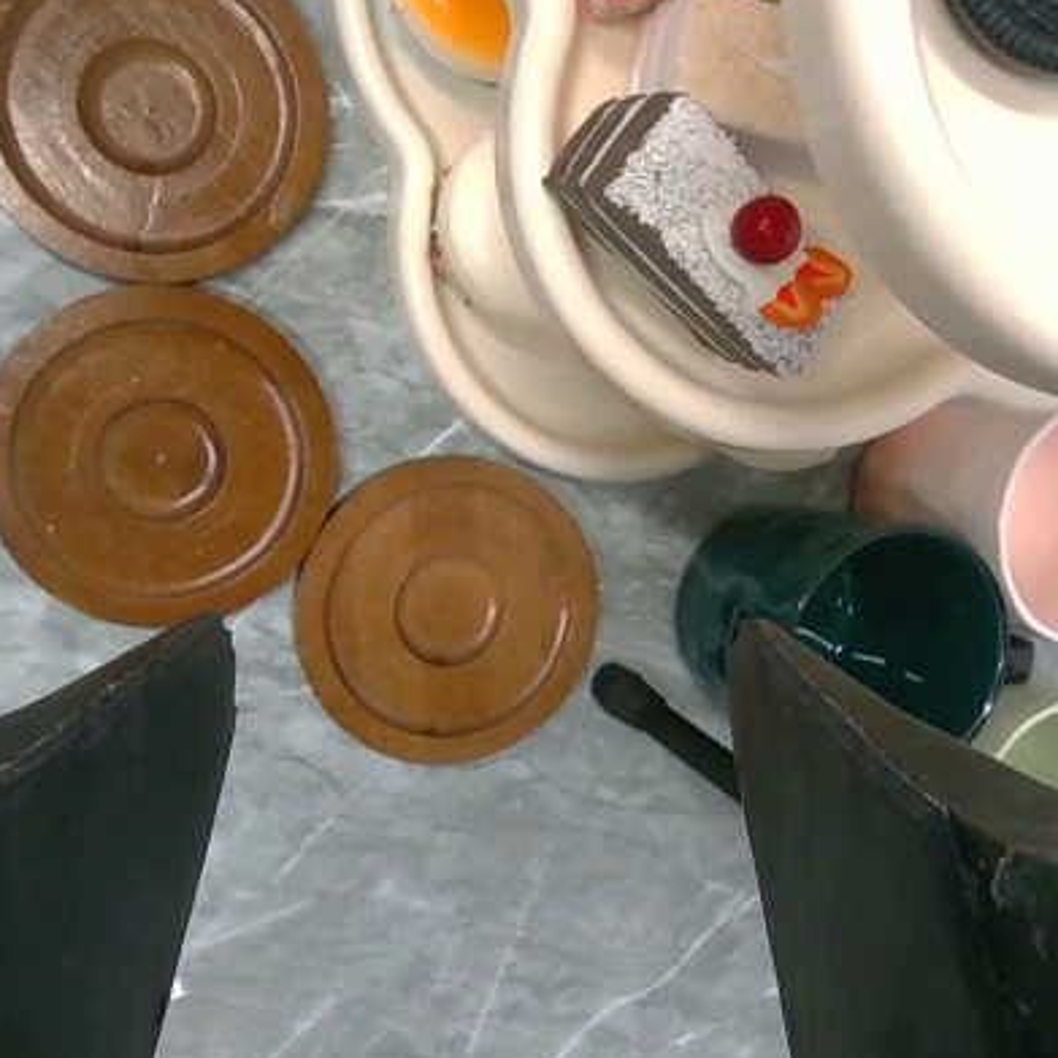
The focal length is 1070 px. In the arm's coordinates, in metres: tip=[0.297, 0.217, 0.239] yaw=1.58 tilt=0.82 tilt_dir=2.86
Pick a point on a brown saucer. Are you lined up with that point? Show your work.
Brown saucer: at (136, 71)
Going straight down, the gripper lands at: (315, 502)
Error right in the image ≈ -0.052 m
Error up in the image ≈ 0.135 m
Image right, in the arm's axes = (cos(yaw), sin(yaw)) = (cos(1.58), sin(1.58)) = (-0.009, 1.000)
Image up, in the arm's axes = (-sin(yaw), cos(yaw)) = (-1.000, -0.009)
Move = error right × image right + error up × image up = -0.052 × (-0.009, 1.000) + 0.135 × (-1.000, -0.009) = (-0.135, -0.053) m
Target = tip + move = (0.297, 0.217) + (-0.135, -0.053) = (0.162, 0.164) m
Distance to move = √((-0.135)² + (-0.053)²) = 0.145 m
Lined up (within 0.02 m)? 0.145 ≥ 0.02, so no
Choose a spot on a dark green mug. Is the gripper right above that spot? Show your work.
Dark green mug: at (894, 604)
Going straight down, the gripper lands at: (315, 502)
Error right in the image ≈ 0.213 m
Error up in the image ≈ -0.044 m
Image right, in the arm's axes = (cos(yaw), sin(yaw)) = (cos(1.58), sin(1.58)) = (-0.009, 1.000)
Image up, in the arm's axes = (-sin(yaw), cos(yaw)) = (-1.000, -0.009)
Move = error right × image right + error up × image up = 0.213 × (-0.009, 1.000) + (-0.044) × (-1.000, -0.009) = (0.042, 0.213) m
Target = tip + move = (0.297, 0.217) + (0.042, 0.213) = (0.339, 0.430) m
Distance to move = √(0.042² + 0.213²) = 0.217 m
Lined up (within 0.02 m)? 0.217 ≥ 0.02, so no
